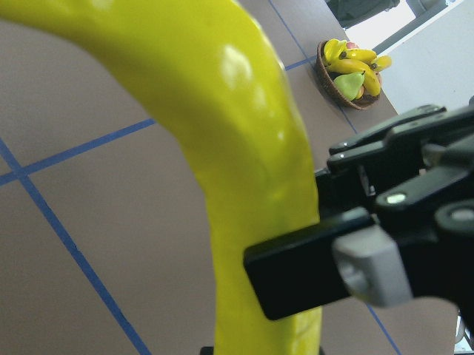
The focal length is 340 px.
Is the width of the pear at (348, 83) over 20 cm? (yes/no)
no
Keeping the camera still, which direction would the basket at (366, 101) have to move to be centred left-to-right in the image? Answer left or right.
left
